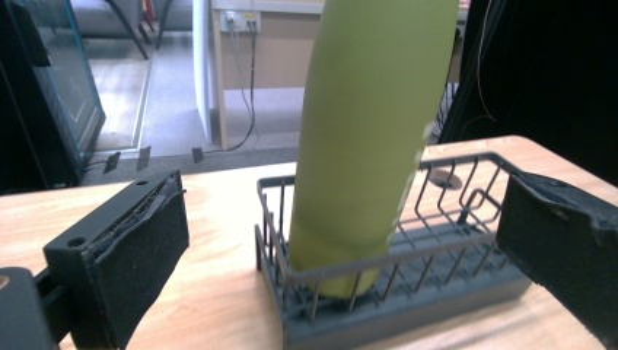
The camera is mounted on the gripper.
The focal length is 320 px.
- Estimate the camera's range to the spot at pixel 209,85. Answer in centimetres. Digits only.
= 166.3
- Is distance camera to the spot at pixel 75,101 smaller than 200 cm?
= yes
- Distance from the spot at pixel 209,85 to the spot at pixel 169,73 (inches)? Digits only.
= 45.1
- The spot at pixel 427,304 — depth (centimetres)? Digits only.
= 23.7
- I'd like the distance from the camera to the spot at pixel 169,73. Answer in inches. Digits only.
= 101.1
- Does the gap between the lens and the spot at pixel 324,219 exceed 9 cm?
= yes
